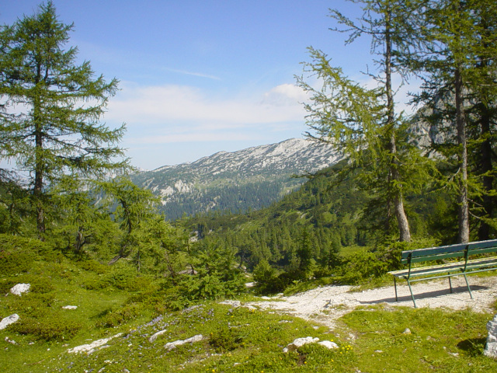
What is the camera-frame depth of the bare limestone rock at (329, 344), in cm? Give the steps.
Edges: (317, 342), (338, 347)
Actual span parallel to the image plane ≈ 40.5 cm
Span in pixels = √((338 − 317)² + (347 − 342)²) = 22 px
Focal length ≈ 300 px
Distance from the camera = focal length × actual span / span in pixels = 300 × 40.5 / 22 = 552.3 cm
